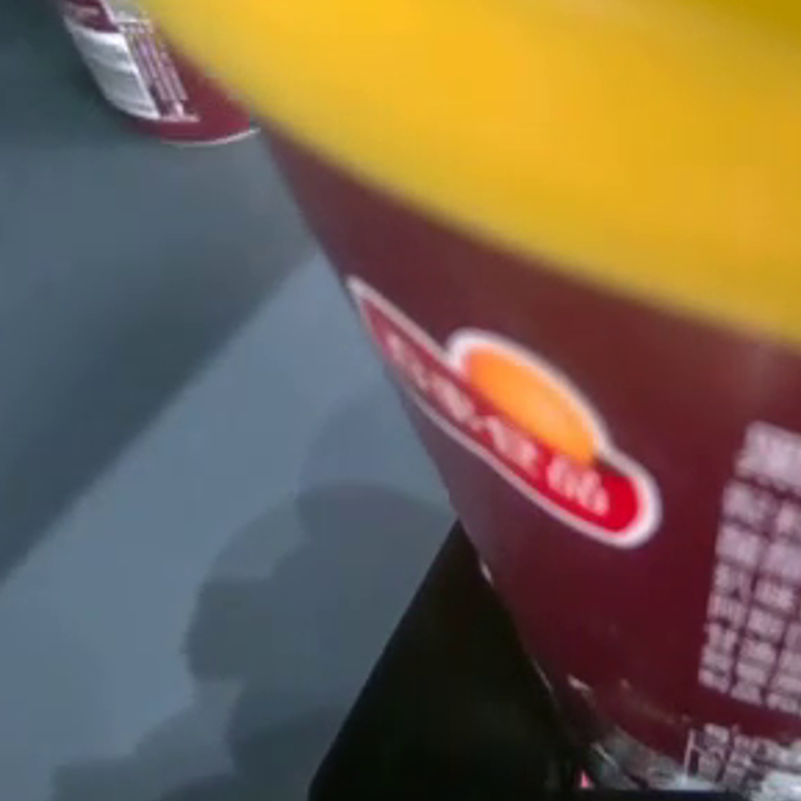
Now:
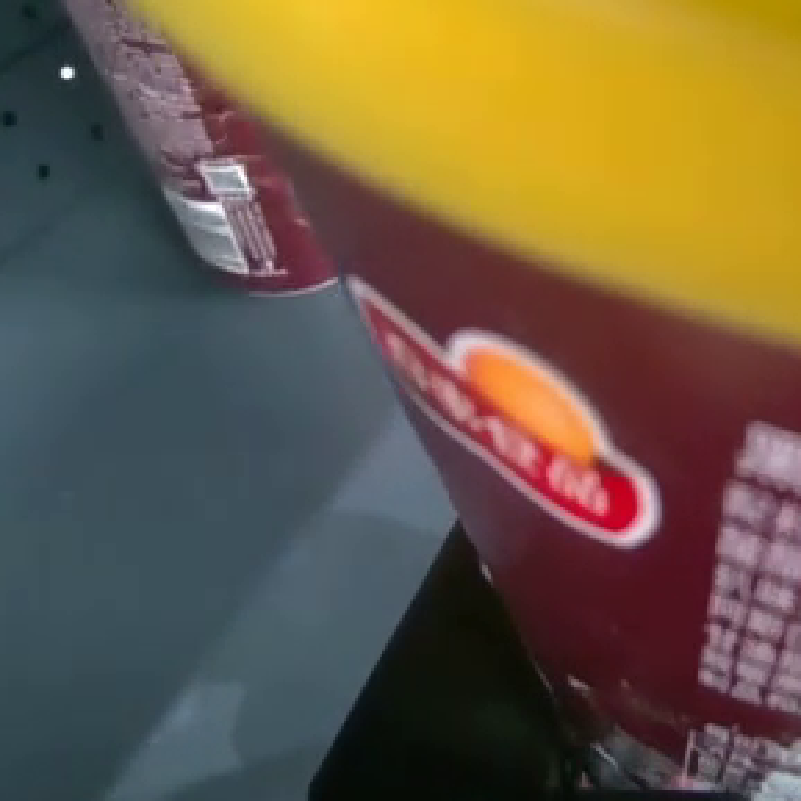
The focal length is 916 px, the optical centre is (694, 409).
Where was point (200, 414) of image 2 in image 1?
[106, 253]
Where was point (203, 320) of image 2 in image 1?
[114, 167]
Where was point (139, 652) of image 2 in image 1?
[30, 467]
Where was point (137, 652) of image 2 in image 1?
[27, 467]
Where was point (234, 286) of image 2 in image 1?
[143, 133]
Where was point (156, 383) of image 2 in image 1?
[63, 224]
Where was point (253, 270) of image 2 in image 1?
[163, 115]
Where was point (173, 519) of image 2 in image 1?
[71, 348]
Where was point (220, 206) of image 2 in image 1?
[122, 38]
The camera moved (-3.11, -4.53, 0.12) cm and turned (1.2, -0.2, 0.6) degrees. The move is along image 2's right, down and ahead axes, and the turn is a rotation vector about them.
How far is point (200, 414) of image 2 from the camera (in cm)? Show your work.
In image 1: (106, 253)
Lens distortion: small
With the camera's turn undone = (106, 253) rotated by (-1.2, 0.2, -0.6) degrees = (111, 279)
Parallax in y = 279 − 414 = -135 px
Pixels from centre = 279 − 409 = -130 px
Depth = (focal length × move down − pixels from centre × move ahead) / parallax = (916 × (-4.53) − (-130) × 0.12) / (-135) = (-4149.48 − (-15.6)) / (-135) = -4133.88 / (-135) = 30.6 cm
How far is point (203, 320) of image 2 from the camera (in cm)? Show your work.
In image 1: (114, 167)
Lens distortion: small
With the camera's turn undone = (114, 167) rotated by (-1.2, 0.2, -0.6) degrees = (119, 194)
Parallax in y = 194 − 320 = -126 px
Pixels from centre = 194 − 409 = -215 px
Depth = (focal length × move down − pixels from centre × move ahead) / parallax = (916 × (-4.53) − (-215) × 0.12) / (-126) = (-4149.48 − (-25.8)) / (-126) = -4123.68 / (-126) = 32.7 cm
